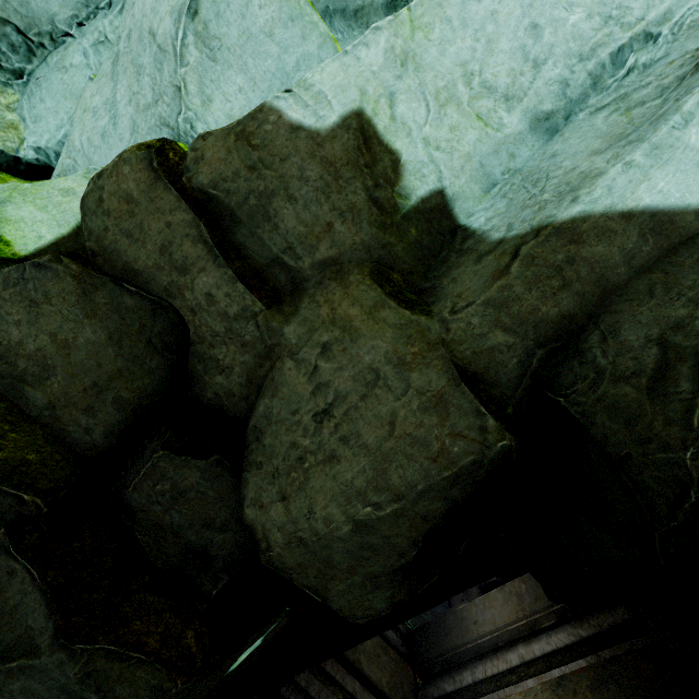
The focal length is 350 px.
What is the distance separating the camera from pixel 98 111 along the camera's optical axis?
3492mm

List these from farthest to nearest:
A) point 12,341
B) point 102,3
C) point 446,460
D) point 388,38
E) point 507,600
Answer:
point 507,600, point 102,3, point 12,341, point 388,38, point 446,460

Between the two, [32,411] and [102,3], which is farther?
[102,3]

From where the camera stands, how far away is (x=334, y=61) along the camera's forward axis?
1.95m

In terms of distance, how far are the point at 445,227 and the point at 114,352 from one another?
2.09 meters

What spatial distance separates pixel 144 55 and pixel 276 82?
1.17 meters

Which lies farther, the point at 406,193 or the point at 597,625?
the point at 597,625

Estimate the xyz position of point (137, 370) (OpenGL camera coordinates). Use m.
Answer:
(-1.27, -0.13, -2.09)

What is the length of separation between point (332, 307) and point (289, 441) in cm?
80

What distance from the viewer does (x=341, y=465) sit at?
1.83 meters

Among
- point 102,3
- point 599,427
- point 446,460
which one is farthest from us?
point 102,3

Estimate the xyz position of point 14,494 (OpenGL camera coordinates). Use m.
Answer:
(-1.79, -0.77, -1.87)

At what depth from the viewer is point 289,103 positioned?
1.98 metres

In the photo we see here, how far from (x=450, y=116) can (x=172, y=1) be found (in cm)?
249

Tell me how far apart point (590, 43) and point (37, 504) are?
3.80 metres

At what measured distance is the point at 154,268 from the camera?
2062mm

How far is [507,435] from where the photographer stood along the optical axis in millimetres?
1573

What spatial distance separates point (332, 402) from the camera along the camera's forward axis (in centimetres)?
188

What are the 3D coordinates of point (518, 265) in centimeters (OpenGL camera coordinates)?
(80, 40, -166)

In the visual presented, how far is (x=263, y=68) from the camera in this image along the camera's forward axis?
283 centimetres

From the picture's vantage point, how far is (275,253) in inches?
80.7

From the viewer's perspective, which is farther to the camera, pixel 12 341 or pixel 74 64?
pixel 74 64

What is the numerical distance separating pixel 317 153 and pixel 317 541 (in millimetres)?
2107
